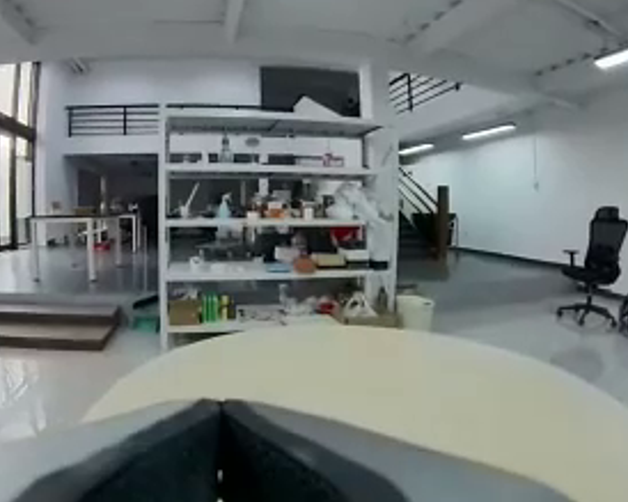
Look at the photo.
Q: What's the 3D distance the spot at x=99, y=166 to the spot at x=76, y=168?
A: Roughly 38.9 centimeters.
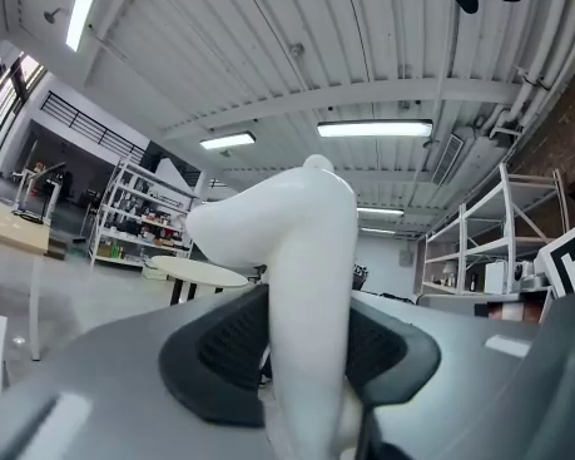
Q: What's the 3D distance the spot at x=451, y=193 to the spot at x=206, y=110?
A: Roughly 509.4 centimeters.
